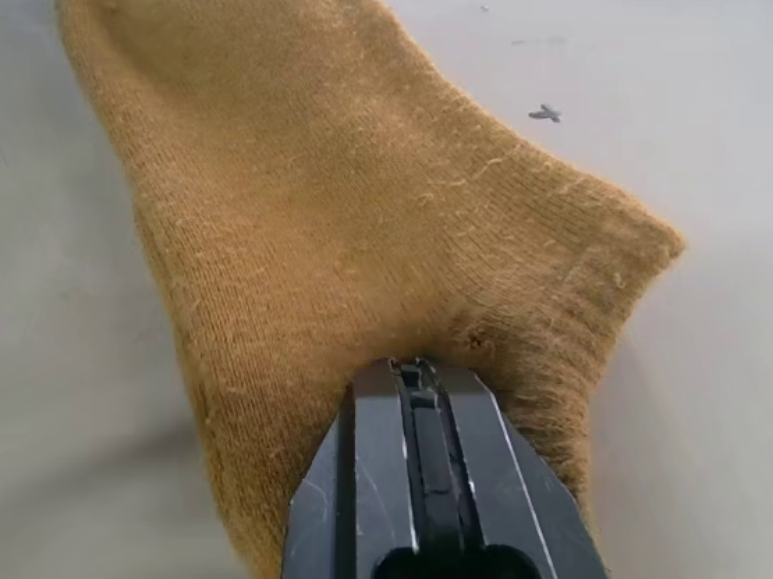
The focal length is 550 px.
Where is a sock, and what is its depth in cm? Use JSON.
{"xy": [339, 217], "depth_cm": 11.2}
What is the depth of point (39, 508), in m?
0.09
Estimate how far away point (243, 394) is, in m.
0.09
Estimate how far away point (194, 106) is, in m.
0.13
